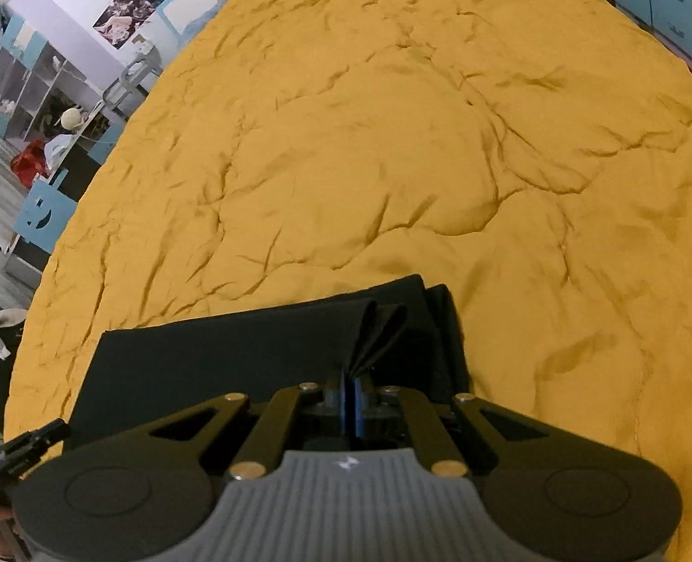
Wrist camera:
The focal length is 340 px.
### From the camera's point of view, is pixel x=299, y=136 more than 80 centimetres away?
nope

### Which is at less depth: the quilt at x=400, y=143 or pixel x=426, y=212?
pixel x=426, y=212

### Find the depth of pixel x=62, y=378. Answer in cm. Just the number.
46.5

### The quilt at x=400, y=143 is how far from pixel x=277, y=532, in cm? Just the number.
32.1

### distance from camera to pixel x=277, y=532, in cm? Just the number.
4.2

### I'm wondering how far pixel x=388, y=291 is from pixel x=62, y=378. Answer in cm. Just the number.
64.6

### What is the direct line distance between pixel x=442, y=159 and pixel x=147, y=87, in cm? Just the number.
211.8

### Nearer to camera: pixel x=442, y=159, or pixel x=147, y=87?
pixel x=442, y=159

